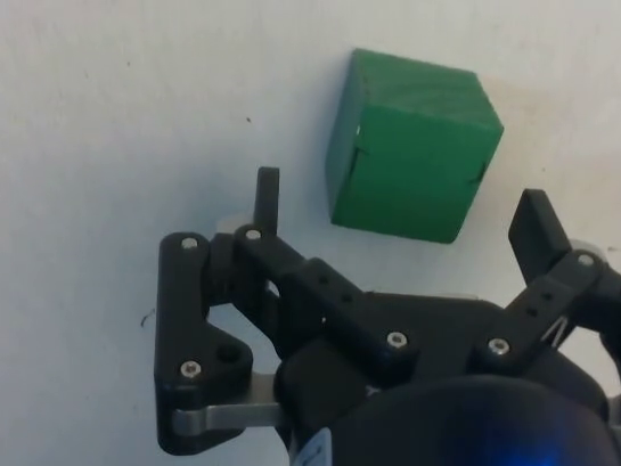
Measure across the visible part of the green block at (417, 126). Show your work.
True size ≈ 6.6 cm
Endpoints: (395, 235), (431, 64)
Apparent size = √((431 - 395)² + (235 - 64)²) = 175 px
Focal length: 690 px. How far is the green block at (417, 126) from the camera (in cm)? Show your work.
Distance = focal length × true size / apparent size = 690 × 6.6 / 175 = 26.0 cm
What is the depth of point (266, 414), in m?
0.146
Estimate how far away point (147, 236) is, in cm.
31.7
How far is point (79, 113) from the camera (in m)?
0.280
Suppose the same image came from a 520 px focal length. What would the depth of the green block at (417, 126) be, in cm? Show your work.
Distance = focal length × true size / apparent size = 520 × 6.6 / 175 = 19.6 cm
